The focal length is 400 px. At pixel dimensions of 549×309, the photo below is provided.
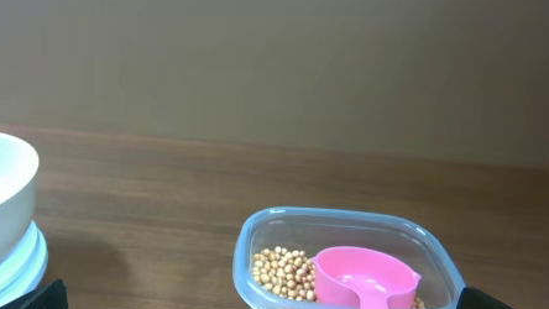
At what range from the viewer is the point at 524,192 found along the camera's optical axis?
0.59 m

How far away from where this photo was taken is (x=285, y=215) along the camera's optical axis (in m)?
0.34

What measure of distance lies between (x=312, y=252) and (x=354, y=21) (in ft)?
1.17

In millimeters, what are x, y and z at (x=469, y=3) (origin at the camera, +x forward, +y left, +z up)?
(563, -269, 210)

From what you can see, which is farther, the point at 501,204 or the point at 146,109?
the point at 146,109

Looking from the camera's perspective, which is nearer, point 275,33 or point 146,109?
point 275,33

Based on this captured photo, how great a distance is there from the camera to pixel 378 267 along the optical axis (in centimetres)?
31.9

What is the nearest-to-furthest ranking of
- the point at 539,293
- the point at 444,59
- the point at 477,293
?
the point at 477,293
the point at 539,293
the point at 444,59

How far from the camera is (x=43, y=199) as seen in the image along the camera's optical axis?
1.443ft

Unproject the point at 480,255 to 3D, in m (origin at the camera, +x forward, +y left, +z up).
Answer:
(0.438, -0.223, -0.109)

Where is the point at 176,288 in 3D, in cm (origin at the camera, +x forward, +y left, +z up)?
(34.4, 8.6, -11.7)

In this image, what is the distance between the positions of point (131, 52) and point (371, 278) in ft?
1.49

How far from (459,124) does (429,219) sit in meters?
0.22

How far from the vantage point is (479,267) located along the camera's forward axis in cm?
41.7

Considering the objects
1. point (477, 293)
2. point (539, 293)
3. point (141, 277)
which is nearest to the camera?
point (477, 293)

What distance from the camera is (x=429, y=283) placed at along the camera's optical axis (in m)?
0.31

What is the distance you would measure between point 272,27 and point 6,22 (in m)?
0.38

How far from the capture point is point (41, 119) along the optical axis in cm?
61.3

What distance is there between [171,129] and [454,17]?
44.6 centimetres

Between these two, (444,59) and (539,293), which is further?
(444,59)

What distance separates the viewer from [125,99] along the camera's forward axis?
60.4 cm

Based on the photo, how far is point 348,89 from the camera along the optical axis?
608mm

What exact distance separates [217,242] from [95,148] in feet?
0.89
